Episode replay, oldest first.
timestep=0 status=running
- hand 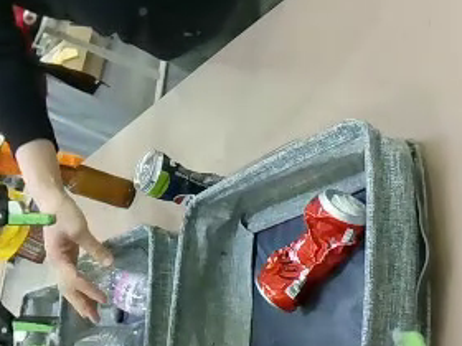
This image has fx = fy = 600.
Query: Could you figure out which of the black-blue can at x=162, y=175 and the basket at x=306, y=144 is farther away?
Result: the black-blue can
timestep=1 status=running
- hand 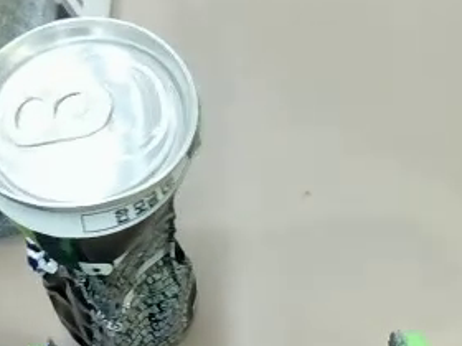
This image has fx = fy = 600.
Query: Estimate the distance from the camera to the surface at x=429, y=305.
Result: 24.0 centimetres
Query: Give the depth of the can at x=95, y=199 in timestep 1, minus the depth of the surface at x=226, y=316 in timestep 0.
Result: -54.2 centimetres
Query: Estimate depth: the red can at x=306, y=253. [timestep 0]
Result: 54.9 centimetres
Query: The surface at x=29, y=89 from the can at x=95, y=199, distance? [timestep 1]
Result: 3.4 centimetres
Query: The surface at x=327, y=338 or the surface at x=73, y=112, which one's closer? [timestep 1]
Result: the surface at x=73, y=112
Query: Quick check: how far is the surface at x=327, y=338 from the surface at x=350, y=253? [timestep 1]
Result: 4.0 centimetres
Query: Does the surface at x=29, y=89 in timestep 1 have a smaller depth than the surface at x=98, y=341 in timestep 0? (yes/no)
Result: yes
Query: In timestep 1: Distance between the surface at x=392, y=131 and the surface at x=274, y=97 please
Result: 6.0 centimetres
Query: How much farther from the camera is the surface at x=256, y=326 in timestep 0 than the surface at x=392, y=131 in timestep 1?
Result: 34.8 centimetres
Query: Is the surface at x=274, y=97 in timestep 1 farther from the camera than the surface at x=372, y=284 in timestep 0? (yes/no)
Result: no
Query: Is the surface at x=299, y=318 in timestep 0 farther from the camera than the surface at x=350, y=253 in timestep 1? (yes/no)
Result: yes
